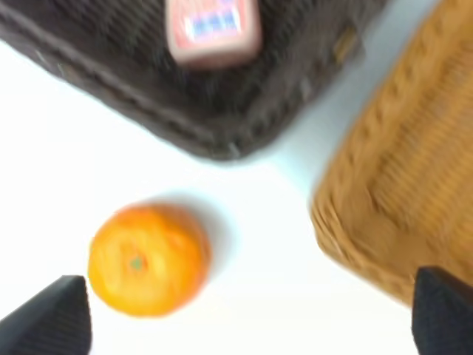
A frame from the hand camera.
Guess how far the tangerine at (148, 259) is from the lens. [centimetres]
24.8 centimetres
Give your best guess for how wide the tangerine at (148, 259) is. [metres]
0.070 metres
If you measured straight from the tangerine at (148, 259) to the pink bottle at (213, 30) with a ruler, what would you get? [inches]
5.1 inches
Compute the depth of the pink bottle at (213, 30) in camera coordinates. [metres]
0.239 metres
